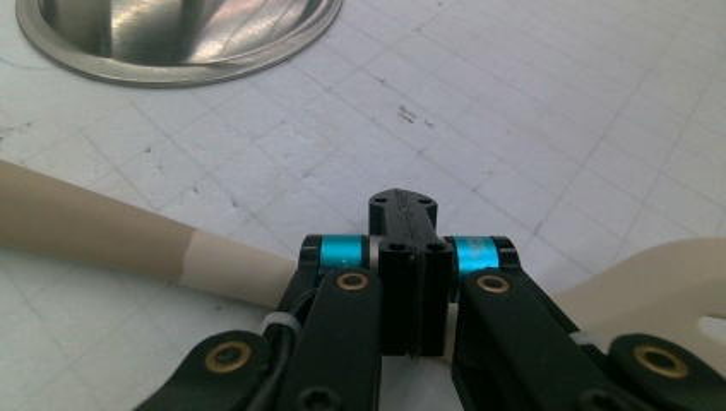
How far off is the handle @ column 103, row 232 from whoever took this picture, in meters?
Roughly 0.098m from the viewpoint.
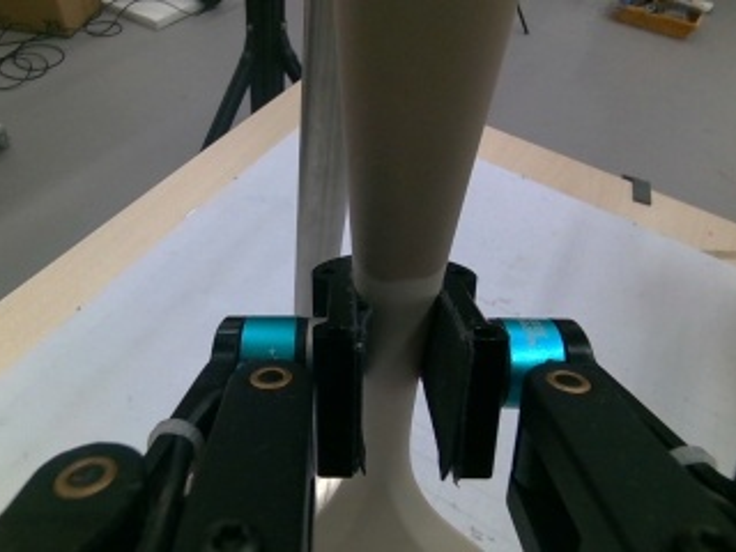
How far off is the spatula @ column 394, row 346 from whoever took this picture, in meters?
Roughly 0.091m from the viewpoint.
